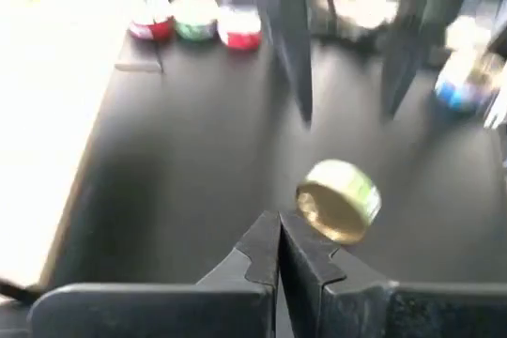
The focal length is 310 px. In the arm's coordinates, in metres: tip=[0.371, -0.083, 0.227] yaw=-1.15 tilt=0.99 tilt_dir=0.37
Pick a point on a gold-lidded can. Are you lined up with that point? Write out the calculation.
Gold-lidded can: at (339, 202)
Going straight down, the gripper lands at: (244, 335)
Gap right in the image: about 0.089 m
Gap up in the image: about 0.108 m
Image right, in the arm's axes = (cos(yaw), sin(yaw)) = (cos(-1.15), sin(-1.15)) = (0.408, -0.913)
Image up, in the arm's axes = (-sin(yaw), cos(yaw)) = (0.913, 0.408)
Move = gap right * image right + gap up * image up = 0.089 * (0.408, -0.913) + 0.108 * (0.913, 0.408) = (0.135, -0.037) m
Target = tip + move = (0.371, -0.083) + (0.135, -0.037) = (0.506, -0.120) m
Length of the move = sqrt(0.135^2 + (-0.037)^2) = 0.140 m
Lined up (within 0.02 m)? 0.140 >= 0.02, so no
